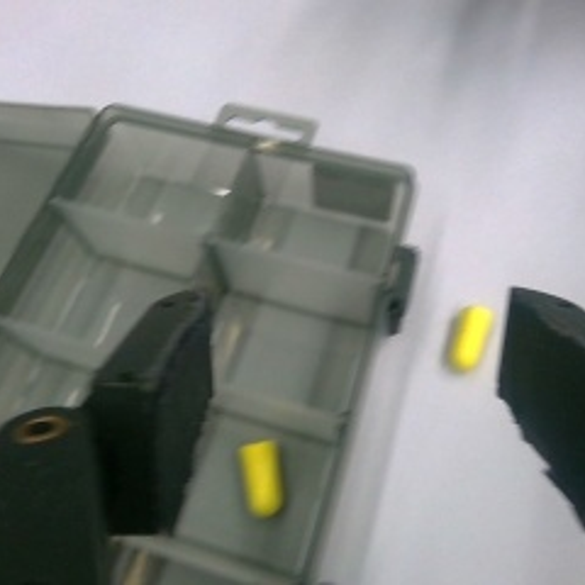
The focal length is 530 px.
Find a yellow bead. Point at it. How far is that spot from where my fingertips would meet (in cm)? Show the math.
Where the fingertips would meet: at (357, 327), depth ≈ 11.4 cm
Yellow bead: at (259, 454), depth ≈ 18.3 cm
Forward = object depth - fingertip depth = 18.3 - 11.4 = 6.9 cm
Right of the fingertips ≈ -2.8 cm
Down from the fingertips ≈ 4.9 cm
Straight-line distance = sqrt(forward^2 + right^2 + down^2) = sqrt(6.9^2 + (-2.8)^2 + 4.9^2) = 8.9 cm
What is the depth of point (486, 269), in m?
0.229
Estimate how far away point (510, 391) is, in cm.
9.7
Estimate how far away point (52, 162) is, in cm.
24.8
